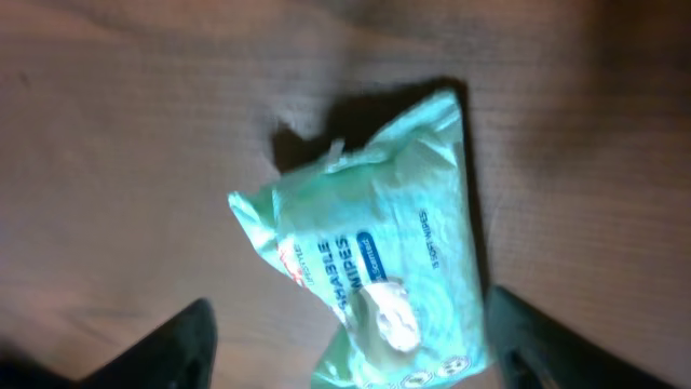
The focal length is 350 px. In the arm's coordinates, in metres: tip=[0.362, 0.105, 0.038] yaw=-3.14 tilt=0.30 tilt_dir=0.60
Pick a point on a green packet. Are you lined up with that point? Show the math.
Green packet: pixel (356, 225)
Spot straight below the gripper: (354, 279)
Offset right in the picture ~ -0.001 m
Offset up in the picture ~ 0.016 m
Picture right, in the arm's axes = (cos(yaw), sin(yaw)) = (cos(-3.14), sin(-3.14)) = (-1.000, -0.002)
Picture up, in the arm's axes = (-sin(yaw), cos(yaw)) = (0.002, -1.000)
Move = offset right * picture right + offset up * picture up = -0.001 * (-1.000, -0.002) + 0.016 * (0.002, -1.000) = (0.001, -0.016) m
Target = tip + move = (0.362, 0.105) + (0.001, -0.016) = (0.363, 0.089) m
Distance to move = sqrt(0.001**2 + (-0.016)**2) = 0.016 m
Lined up (within 0.02 m)? 0.016 < 0.02, so yes
